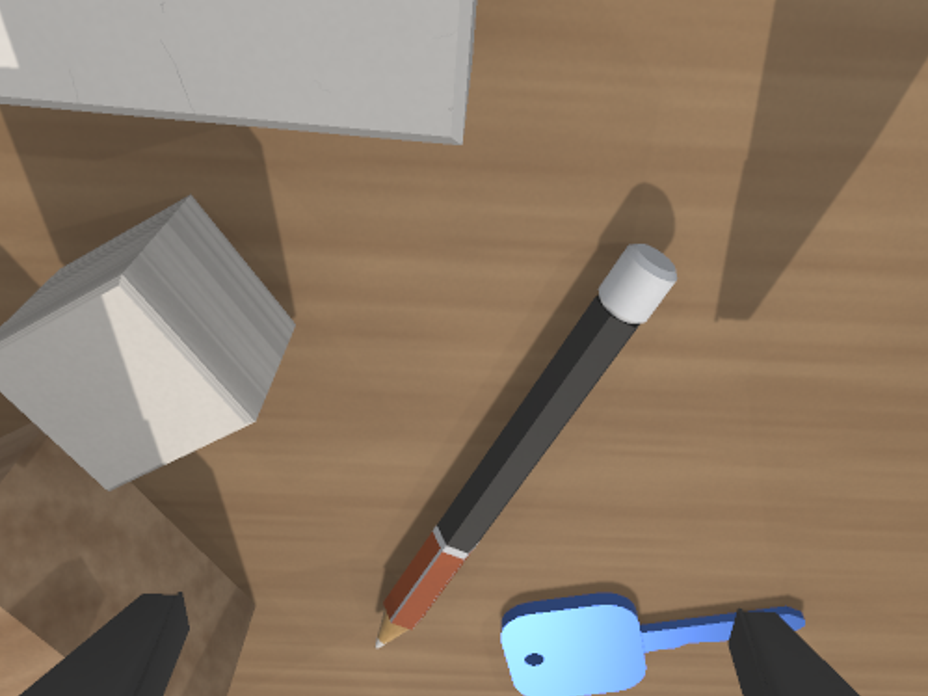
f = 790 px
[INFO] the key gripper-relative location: 2.5 cm to the right / 4.4 cm down / 2.8 cm forward
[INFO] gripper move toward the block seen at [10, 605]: 6.3 cm to the left / 0.3 cm up / 0.0 cm forward
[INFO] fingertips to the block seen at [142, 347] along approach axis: 0.5 cm
